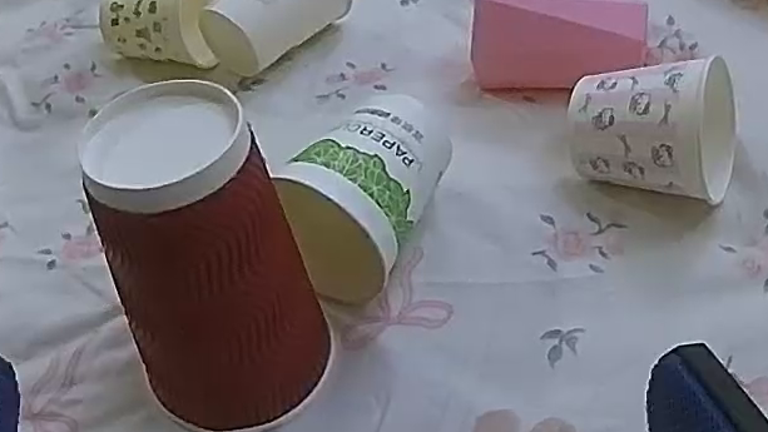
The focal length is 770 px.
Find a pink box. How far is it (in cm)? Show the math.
Location: (540, 33)
Edge pixels: (471, 31), (647, 31)
Apparent size = 647 - 471 = 176 px
Physical size ~ 9.8 cm
Distance = focal length * physical size / apparent size = 770 * 9.8 / 176 = 42.9 cm
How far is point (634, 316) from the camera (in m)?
0.309
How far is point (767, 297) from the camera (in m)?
0.295
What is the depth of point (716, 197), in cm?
33.1
